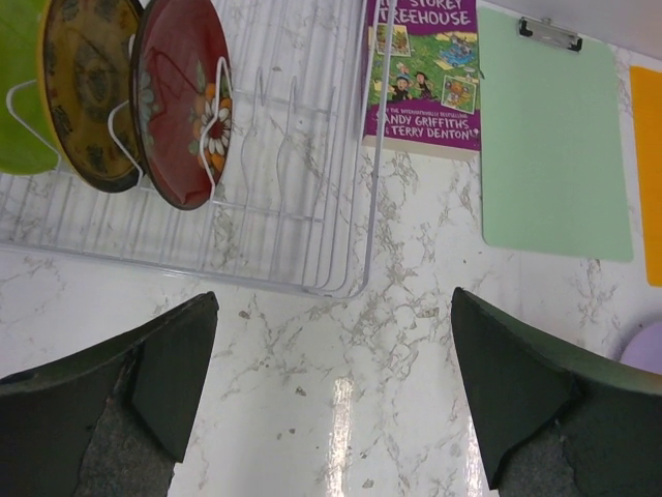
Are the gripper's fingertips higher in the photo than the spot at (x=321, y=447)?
yes
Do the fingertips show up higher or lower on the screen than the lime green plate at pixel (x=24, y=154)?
lower
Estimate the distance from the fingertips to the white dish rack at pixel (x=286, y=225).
approximately 24.8 centimeters
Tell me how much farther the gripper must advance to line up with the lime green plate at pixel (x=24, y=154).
approximately 15.4 centimeters
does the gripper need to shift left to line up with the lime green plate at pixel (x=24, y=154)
yes
